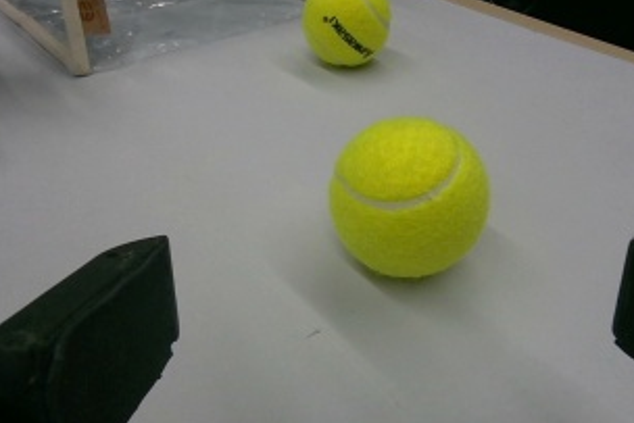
Give me the width of the round tennis ball located at 409,180, please. Round it.
=> 6 centimetres
What distance separates the round tennis ball located at 409,180 from the camera? Round it.
=> 16 centimetres
